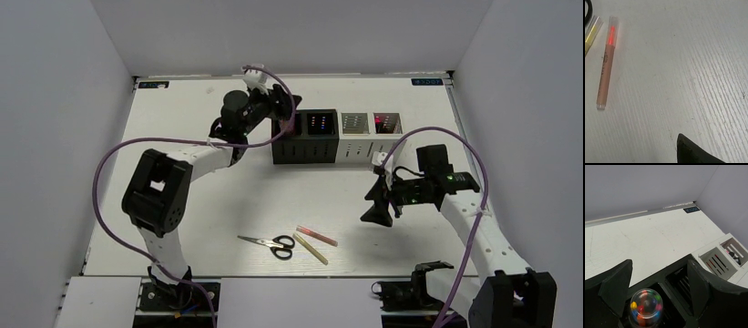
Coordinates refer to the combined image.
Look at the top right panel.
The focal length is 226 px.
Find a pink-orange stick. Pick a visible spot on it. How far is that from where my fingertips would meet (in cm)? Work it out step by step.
Where the fingertips would meet: pixel (628, 139), depth ~ 14.9 cm
Pink-orange stick: pixel (605, 65), depth ~ 27.9 cm
Ahead = object depth - fingertip depth = 27.9 - 14.9 = 13.0 cm
Right of the fingertips ~ -3.4 cm
Down from the fingertips ~ -7.7 cm
Distance = sqrt(ahead**2 + right**2 + down**2) = sqrt(13.0**2 + (-3.4)**2 + (-7.7)**2) = 15.5 cm
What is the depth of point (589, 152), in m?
0.279
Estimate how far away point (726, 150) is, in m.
0.249
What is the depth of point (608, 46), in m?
0.281
